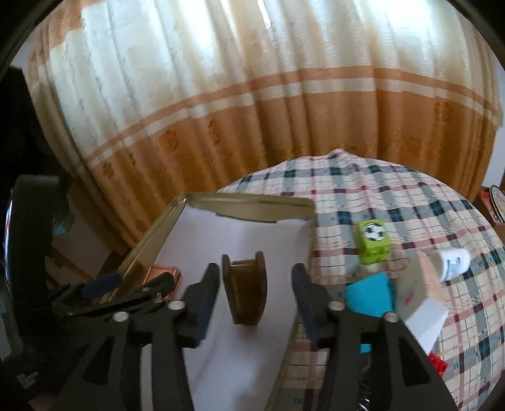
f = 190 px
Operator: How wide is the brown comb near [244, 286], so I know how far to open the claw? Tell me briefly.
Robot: 29 millimeters wide.
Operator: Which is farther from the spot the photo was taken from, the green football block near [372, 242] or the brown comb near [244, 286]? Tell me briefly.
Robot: The green football block, I'd say.
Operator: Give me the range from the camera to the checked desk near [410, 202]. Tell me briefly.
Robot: 222 millimeters.
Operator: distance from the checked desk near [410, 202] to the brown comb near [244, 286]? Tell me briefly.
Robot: 269 millimeters
